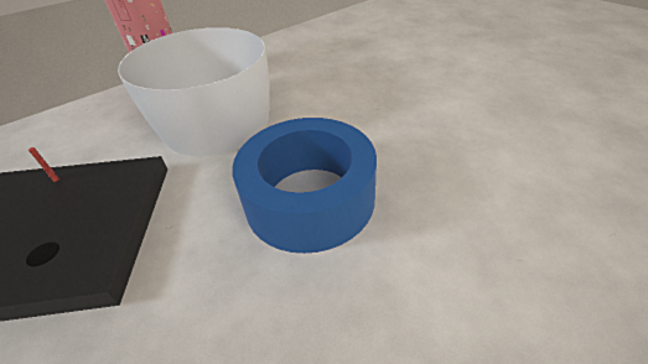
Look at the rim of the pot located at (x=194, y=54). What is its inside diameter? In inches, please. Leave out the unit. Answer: 5.4
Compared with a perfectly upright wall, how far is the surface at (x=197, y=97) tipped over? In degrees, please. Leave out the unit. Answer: 2
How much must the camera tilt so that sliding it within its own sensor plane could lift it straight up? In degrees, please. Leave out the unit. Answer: 45
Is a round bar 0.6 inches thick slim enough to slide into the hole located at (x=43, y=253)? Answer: Yes
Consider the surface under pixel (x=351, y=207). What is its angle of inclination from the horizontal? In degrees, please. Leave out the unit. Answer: 90
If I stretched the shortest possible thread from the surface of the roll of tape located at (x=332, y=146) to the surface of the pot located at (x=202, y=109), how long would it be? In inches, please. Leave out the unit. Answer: 1.7
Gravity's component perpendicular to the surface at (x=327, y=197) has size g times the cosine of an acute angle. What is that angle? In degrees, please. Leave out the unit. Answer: 0
